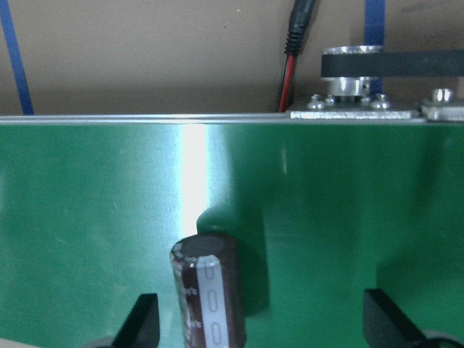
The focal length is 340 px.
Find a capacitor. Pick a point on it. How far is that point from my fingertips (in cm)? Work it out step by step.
Where the fingertips would meet: pixel (259, 297), depth: about 16.0 cm
Capacitor: pixel (204, 259), depth: about 14.2 cm
Forward = object depth - fingertip depth = 14.2 - 16.0 = -1.8 cm
Right of the fingertips: about -2.4 cm
Down from the fingertips: about -2.3 cm
Straight-line distance = sqrt(forward^2 + right^2 + down^2) = sqrt((-1.8)^2 + (-2.4)^2 + (-2.3)^2) = 3.8 cm
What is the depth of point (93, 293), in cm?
19.9
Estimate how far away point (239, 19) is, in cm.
19.5
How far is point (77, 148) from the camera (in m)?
0.17
